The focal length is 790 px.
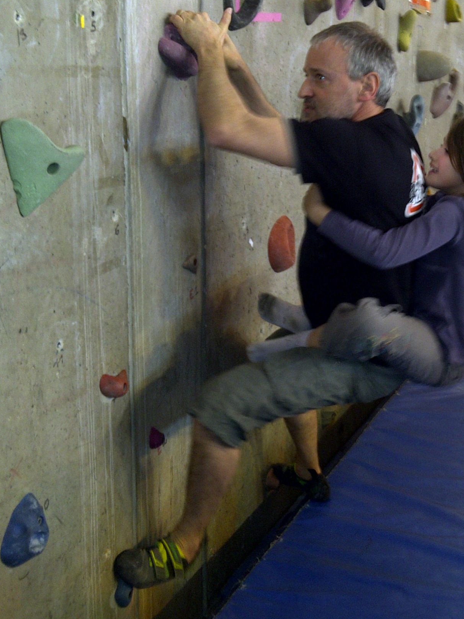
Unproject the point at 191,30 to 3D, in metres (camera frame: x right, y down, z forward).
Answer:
(-0.09, -0.63, 1.76)

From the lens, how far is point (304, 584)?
187 cm

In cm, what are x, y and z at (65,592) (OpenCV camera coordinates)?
(-33, 56, 163)

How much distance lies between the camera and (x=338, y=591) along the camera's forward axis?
1841 mm

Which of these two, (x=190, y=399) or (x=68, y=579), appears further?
(x=190, y=399)

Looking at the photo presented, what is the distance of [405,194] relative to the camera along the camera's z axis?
180 cm

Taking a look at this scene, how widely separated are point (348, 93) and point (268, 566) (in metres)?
1.14

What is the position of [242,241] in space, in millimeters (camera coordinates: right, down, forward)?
(30, -195, 2267)

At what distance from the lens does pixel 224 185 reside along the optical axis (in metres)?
2.12

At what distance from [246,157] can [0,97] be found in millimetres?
1010

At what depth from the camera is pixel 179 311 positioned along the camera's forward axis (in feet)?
6.46

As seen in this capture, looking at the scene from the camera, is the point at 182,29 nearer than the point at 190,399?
Yes

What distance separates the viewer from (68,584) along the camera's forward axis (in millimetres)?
1639

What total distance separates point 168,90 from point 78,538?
0.98 m

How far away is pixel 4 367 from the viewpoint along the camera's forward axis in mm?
1416

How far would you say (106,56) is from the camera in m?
1.55

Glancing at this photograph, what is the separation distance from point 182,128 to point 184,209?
0.64ft

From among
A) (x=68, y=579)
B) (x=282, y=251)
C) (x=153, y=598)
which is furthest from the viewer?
(x=282, y=251)

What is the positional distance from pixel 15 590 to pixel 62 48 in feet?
3.24

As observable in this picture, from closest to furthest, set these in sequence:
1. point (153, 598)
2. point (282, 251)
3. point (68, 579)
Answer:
point (68, 579), point (153, 598), point (282, 251)

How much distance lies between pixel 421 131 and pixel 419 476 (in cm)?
207

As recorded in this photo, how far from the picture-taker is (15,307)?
1.42 m
